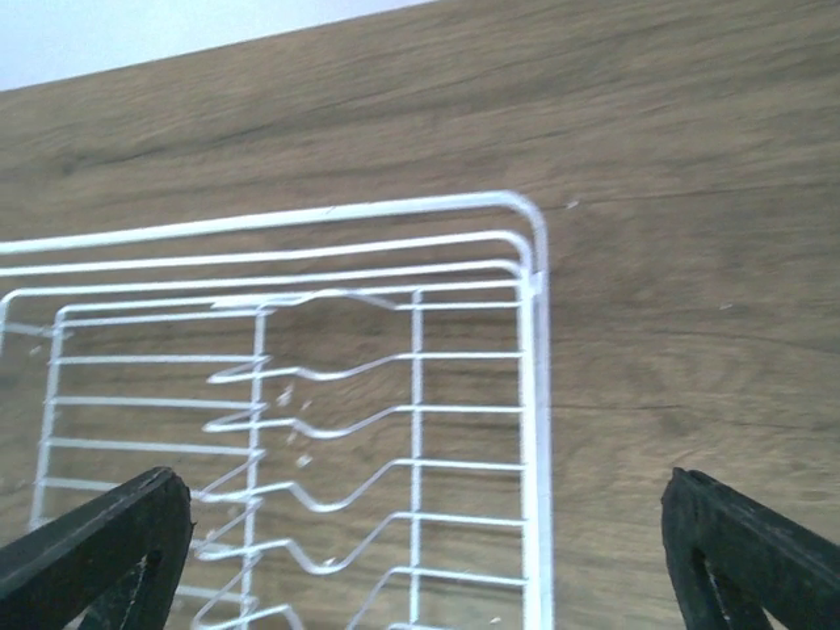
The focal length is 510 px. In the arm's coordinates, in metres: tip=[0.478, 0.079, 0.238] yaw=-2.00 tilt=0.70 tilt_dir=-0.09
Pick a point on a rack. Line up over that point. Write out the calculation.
Rack: pixel (424, 278)
Going straight down, the gripper lands at: (524, 451)
Gap right in the image ≈ -0.059 m
Gap up in the image ≈ 0.108 m
Image right, in the arm's axes = (cos(yaw), sin(yaw)) = (cos(-2.00), sin(-2.00)) = (-0.416, -0.909)
Image up, in the arm's axes = (-sin(yaw), cos(yaw)) = (0.909, -0.416)
Move = gap right × image right + gap up × image up = -0.059 × (-0.416, -0.909) + 0.108 × (0.909, -0.416) = (0.123, 0.009) m
New position = tip + move = (0.478, 0.079) + (0.123, 0.009) = (0.601, 0.088) m
Length of the move = √(0.123² + 0.009²) = 0.123 m
Lined up before the move (within 0.02 m)? 0.123 ≥ 0.02, so no
